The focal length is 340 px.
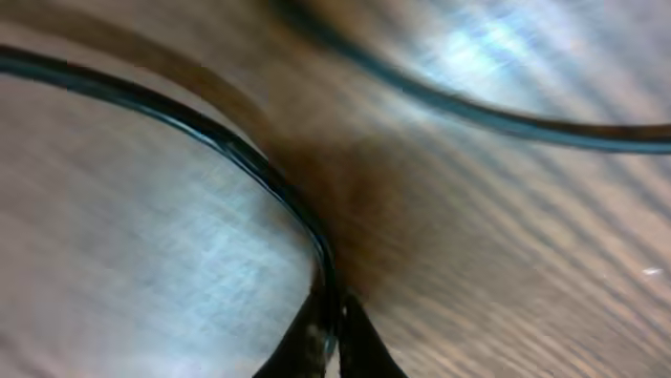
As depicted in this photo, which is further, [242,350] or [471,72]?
[242,350]

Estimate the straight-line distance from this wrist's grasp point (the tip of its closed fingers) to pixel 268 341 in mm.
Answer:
26

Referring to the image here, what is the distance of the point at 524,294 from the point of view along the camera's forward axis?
0.093 metres

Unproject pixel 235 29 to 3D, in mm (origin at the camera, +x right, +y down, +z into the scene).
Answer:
(-19, -30, 64)

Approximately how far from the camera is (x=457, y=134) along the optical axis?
0.239 ft

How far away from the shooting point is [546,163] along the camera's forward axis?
75 millimetres

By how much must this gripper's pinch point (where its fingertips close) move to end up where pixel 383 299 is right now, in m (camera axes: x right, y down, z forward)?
(0.014, -0.003, 0.000)

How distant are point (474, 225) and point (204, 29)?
7.3cm

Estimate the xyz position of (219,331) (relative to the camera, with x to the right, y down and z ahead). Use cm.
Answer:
(-3.6, 4.3, 10.4)

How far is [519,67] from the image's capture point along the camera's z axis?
2.59 inches

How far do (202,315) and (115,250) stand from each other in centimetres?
3.0

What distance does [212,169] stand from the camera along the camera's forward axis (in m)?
0.078

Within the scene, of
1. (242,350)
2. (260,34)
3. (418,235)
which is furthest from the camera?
(242,350)

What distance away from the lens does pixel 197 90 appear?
0.070 meters

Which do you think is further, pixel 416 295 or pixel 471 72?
pixel 416 295

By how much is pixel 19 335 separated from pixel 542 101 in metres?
0.162

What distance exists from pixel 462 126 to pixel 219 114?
2.03 inches

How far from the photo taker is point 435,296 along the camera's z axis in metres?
0.095

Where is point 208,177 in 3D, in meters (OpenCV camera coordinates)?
(-0.030, -0.003, 0.079)

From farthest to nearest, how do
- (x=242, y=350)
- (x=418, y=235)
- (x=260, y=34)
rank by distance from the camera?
1. (x=242, y=350)
2. (x=418, y=235)
3. (x=260, y=34)

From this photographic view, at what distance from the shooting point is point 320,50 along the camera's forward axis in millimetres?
65

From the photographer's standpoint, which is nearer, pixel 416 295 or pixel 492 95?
pixel 492 95

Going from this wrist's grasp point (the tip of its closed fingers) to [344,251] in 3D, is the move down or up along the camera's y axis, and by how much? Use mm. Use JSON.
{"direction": "up", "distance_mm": 18}

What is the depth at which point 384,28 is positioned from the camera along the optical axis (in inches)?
2.50

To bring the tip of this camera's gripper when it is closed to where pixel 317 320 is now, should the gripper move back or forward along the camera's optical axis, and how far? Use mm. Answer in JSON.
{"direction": "back", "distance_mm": 18}
